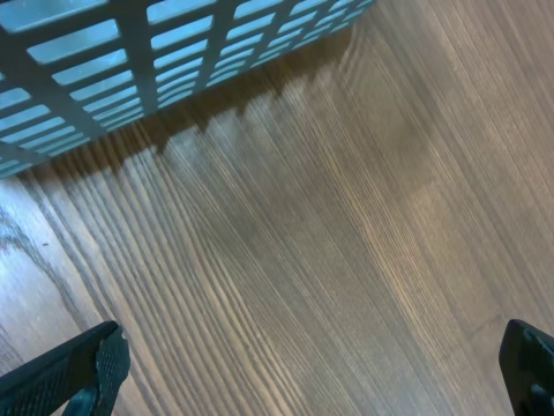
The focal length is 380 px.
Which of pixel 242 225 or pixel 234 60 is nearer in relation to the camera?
pixel 234 60

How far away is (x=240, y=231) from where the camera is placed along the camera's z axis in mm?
322

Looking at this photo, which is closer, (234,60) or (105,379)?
(105,379)

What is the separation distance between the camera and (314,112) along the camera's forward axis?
342mm

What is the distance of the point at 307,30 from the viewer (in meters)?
0.26

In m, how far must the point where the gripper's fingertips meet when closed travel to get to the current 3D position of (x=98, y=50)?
0.12

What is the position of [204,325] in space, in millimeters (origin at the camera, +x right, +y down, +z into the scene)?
(-58, 96, 312)

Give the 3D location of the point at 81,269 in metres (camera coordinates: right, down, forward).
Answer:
(-0.146, 0.046, 0.295)

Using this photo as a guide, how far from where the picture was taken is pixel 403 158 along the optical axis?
1.182 ft

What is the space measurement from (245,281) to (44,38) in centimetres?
23.5

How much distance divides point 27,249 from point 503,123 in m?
0.46

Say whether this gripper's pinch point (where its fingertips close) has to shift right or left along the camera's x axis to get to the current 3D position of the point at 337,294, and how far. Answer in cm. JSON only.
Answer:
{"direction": "right", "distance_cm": 4.7}

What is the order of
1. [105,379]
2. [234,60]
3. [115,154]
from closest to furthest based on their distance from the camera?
[105,379] < [234,60] < [115,154]

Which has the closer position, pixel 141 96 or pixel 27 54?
pixel 27 54

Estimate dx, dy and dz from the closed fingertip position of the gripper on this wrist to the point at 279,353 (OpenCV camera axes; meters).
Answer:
(-0.006, 0.091, 0.230)

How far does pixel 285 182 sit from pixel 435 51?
0.21 metres

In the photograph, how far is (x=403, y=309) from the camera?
35.2 centimetres

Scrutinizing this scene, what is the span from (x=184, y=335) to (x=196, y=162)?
140 millimetres

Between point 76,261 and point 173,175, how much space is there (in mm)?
96

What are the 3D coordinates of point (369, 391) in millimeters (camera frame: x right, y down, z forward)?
(87, 171, 341)

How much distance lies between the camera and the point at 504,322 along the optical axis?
379 mm

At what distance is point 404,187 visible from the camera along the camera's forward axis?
35.9cm

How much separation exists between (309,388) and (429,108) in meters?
0.29

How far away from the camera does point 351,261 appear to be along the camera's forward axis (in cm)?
34.3

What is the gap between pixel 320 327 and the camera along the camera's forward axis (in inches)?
13.12

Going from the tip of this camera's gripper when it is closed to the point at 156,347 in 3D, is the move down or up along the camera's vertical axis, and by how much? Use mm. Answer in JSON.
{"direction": "down", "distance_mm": 75}

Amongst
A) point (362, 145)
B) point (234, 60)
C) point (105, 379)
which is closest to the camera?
point (105, 379)
